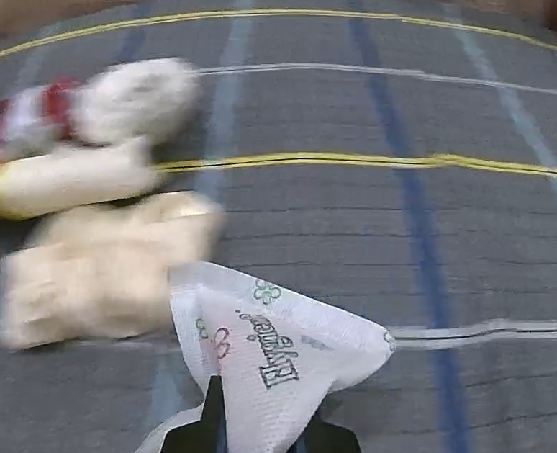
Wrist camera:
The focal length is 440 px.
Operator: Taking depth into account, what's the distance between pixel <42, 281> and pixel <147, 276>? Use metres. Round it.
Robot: ~0.05 m
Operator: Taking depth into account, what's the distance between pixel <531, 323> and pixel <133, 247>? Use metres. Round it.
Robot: ~0.17 m
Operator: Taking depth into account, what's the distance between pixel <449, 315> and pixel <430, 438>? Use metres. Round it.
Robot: ~0.06 m
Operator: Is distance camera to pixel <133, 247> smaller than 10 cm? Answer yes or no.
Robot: no
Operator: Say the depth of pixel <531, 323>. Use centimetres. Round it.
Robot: ~17 cm
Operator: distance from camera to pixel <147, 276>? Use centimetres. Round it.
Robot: ~17 cm
